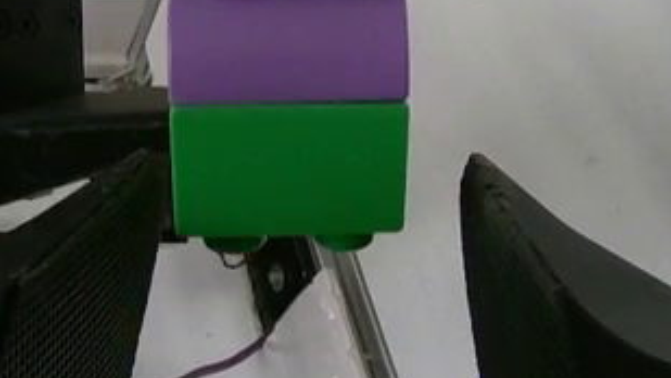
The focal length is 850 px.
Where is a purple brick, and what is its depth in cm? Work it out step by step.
Position in the image: (270, 44)
Opposite edges: (168, 33), (407, 30)
Apparent size = √((407 − 168)² + (33 − 30)²) = 239 px
Actual size ≈ 3.1 cm
Distance from the camera = focal length × actual size / apparent size = 850 × 3.1 / 239 = 11.0 cm
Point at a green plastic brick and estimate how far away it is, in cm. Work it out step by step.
Position in the image: (270, 170)
Opposite edges: (175, 172), (405, 169)
Apparent size = √((405 − 175)² + (172 − 169)²) = 230 px
Actual size ≈ 3.1 cm
Distance from the camera = focal length × actual size / apparent size = 850 × 3.1 / 230 = 11.5 cm
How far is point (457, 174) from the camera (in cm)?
46.6
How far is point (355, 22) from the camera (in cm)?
11.0
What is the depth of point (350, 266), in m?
0.563
